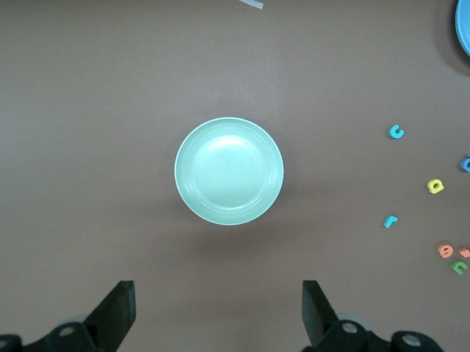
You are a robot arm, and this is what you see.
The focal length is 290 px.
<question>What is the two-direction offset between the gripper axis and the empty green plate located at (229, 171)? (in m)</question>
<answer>left 0.005 / up 0.045</answer>
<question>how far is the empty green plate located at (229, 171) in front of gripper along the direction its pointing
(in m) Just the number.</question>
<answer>0.373</answer>
